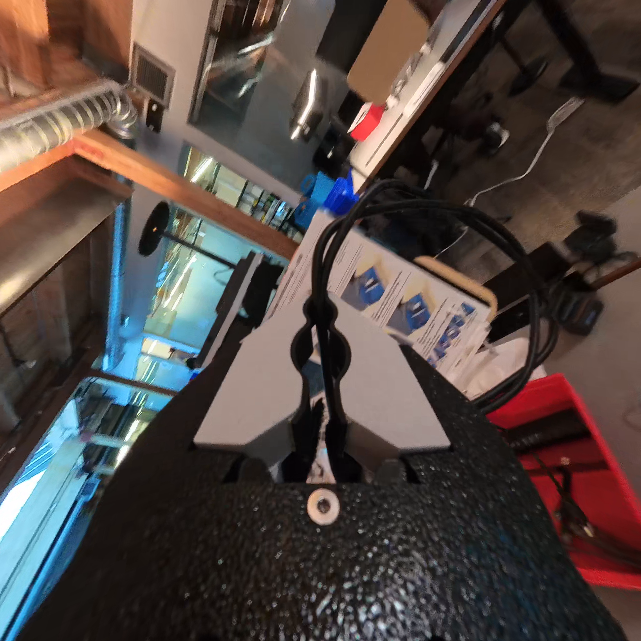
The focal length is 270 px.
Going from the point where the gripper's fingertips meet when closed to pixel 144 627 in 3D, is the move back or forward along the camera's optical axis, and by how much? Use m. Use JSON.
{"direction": "back", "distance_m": 0.115}

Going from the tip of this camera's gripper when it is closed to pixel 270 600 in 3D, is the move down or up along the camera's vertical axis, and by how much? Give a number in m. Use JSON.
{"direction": "down", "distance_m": 0.056}

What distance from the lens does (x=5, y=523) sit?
4.165 m

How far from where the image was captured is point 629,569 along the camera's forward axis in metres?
0.404

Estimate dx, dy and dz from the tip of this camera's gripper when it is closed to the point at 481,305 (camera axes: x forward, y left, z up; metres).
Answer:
(0.438, -0.353, 0.017)

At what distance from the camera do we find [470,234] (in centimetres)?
191.3

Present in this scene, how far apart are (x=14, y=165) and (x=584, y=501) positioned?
273.6 cm

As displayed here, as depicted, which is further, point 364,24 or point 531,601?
point 364,24

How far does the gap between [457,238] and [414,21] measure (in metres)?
1.248

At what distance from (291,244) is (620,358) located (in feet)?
9.334

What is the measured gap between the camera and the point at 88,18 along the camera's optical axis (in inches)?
102.33

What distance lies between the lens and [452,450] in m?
0.063

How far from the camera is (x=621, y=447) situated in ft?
1.537

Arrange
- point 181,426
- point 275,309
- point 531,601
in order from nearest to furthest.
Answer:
1. point 531,601
2. point 181,426
3. point 275,309

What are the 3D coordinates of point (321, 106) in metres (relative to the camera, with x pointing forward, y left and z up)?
(1.363, -0.006, 1.084)

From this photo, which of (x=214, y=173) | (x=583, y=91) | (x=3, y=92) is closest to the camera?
(x=583, y=91)

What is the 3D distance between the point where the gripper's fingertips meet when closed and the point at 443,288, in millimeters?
508

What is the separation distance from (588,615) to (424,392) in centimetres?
4.5

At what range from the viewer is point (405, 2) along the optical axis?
1093 millimetres

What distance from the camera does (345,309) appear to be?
0.116 meters

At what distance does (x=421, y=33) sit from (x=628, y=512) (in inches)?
68.34

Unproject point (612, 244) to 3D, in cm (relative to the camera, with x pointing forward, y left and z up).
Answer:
(56.8, -61.6, 16.0)

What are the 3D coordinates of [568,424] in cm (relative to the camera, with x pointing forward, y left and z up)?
(51.9, -47.8, -20.1)

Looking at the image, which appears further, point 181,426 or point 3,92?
point 3,92

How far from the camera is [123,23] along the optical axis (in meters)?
2.624

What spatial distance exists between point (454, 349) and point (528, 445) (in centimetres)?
24.0

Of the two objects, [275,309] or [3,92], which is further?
[3,92]
